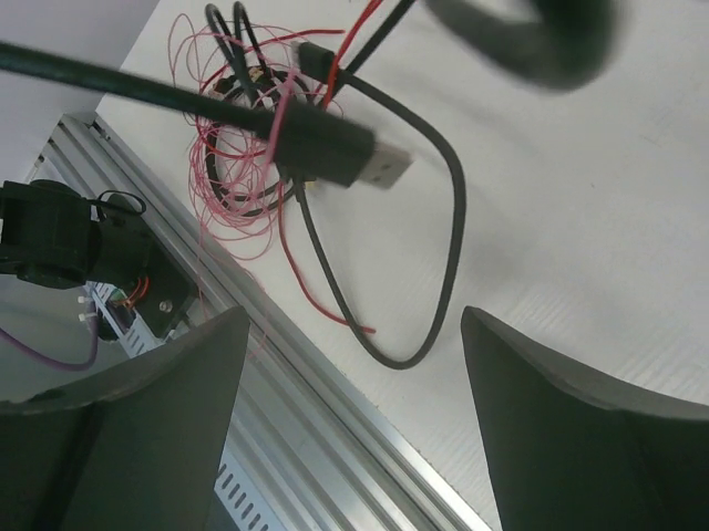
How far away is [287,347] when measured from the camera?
0.384 m

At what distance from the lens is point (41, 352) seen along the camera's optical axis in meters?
0.550

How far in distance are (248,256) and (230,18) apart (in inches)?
11.44

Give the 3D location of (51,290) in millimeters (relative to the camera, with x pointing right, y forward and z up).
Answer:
(-402, 566, -26)

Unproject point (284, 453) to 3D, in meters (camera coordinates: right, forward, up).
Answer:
(-0.061, 0.367, -0.155)

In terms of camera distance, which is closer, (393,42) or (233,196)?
(393,42)

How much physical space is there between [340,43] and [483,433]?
0.397m

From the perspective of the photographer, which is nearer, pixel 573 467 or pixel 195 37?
pixel 573 467

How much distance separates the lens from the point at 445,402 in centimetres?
31.5

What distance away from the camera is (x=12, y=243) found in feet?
1.152

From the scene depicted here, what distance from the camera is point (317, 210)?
1.294 feet

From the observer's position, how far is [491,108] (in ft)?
1.105

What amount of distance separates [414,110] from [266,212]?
0.168 m

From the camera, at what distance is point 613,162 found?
11.48 inches

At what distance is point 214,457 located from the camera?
0.118m

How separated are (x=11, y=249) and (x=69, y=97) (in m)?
0.377

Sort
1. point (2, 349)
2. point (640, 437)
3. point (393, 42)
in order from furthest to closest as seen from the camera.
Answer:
point (2, 349) > point (393, 42) > point (640, 437)
